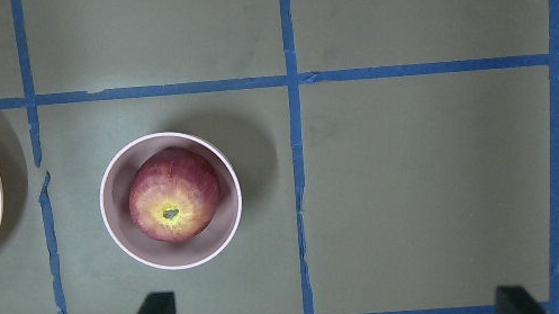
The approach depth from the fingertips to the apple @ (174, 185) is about 26.8 centimeters.
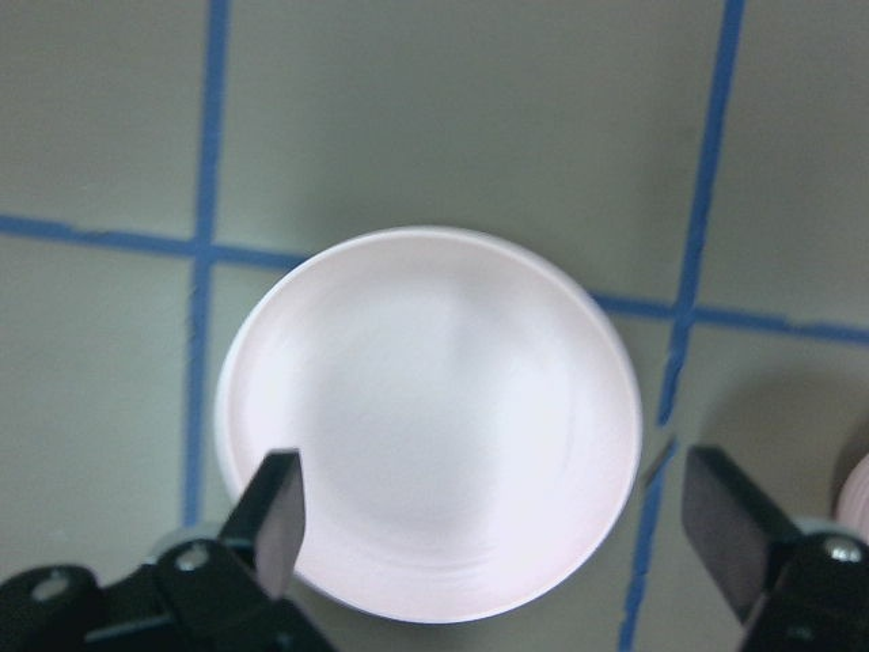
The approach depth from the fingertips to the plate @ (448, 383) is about 20.0 centimeters.
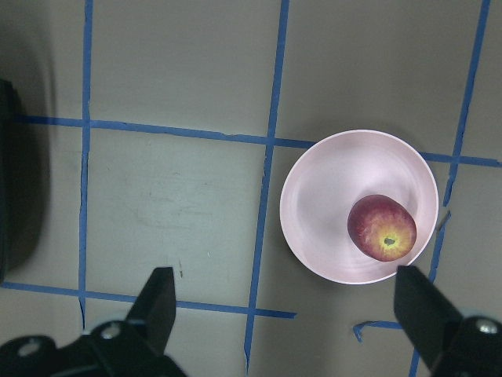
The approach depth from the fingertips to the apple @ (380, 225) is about 25.1 centimeters.
